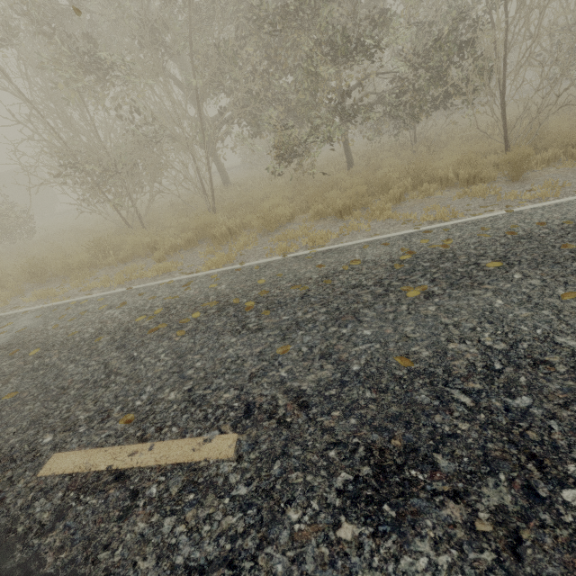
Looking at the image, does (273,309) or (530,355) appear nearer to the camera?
(530,355)

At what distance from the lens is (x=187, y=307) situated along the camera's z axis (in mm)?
4074

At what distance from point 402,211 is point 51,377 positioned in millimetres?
6564

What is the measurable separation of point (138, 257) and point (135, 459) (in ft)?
24.1

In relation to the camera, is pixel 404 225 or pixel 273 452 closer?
pixel 273 452

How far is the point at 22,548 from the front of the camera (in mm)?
1667

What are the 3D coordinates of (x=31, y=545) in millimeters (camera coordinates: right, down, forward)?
(-1490, 1495, 1670)

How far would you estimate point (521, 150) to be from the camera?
653cm

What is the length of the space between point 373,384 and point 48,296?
8.10 meters

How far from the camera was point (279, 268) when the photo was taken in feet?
15.2

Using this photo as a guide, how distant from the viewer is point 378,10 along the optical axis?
10219mm

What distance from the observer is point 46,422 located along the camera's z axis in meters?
2.57

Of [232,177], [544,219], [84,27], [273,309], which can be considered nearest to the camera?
[273,309]

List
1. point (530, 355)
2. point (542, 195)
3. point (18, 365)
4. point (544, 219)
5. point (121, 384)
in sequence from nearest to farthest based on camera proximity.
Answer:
1. point (530, 355)
2. point (121, 384)
3. point (18, 365)
4. point (544, 219)
5. point (542, 195)

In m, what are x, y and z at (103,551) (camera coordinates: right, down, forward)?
(-0.99, 1.42, 1.56)

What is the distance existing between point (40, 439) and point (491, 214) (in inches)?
247

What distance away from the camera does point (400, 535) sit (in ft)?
4.34

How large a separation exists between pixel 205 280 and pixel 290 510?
3.95 meters

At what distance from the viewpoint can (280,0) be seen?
9.63 m

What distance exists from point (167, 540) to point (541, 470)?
193cm

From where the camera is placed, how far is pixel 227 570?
4.47 feet

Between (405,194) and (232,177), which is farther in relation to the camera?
(232,177)

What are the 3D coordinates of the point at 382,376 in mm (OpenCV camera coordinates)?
(705, 658, 2139)
